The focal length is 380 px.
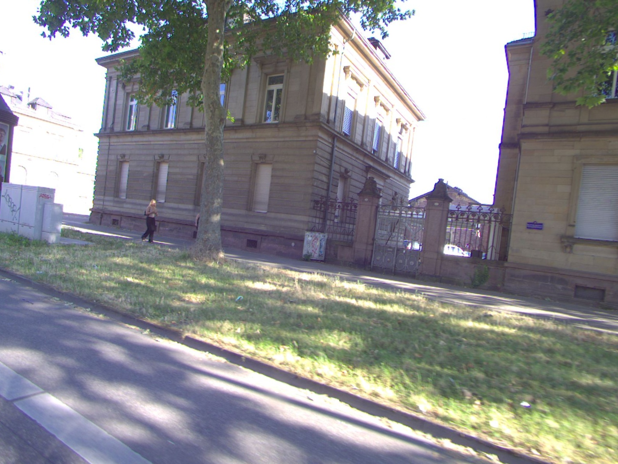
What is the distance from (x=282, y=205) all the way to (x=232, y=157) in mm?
3664

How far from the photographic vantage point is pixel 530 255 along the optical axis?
11.5 meters

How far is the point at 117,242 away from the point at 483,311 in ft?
39.6

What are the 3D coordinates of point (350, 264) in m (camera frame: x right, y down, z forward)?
(1.57, 1.19, 14.56)

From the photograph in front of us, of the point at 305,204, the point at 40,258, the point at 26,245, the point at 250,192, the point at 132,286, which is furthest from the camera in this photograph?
the point at 250,192

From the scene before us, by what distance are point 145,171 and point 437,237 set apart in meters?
16.1

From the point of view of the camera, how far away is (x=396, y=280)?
494 inches

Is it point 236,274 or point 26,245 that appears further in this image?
point 26,245

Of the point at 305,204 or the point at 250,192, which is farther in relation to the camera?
the point at 250,192

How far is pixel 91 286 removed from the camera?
6.70 m

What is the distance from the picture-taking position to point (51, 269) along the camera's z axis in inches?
303

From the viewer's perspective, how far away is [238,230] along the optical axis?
17.3 meters

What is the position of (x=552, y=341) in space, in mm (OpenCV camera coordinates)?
(3815, 1647, 5935)

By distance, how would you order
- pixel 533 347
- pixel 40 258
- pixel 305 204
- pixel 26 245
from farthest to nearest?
pixel 305 204 > pixel 26 245 > pixel 40 258 > pixel 533 347

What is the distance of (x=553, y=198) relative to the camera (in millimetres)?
11329

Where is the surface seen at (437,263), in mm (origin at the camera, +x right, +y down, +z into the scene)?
(4355, 1033, 12951)

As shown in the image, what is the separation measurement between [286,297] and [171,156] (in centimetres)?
1528

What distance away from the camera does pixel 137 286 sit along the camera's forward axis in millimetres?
7103

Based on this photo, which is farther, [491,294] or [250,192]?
[250,192]

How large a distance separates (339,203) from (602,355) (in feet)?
44.4

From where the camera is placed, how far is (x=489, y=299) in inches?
397

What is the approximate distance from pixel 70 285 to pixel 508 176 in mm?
15882

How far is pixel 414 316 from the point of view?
6.74 metres
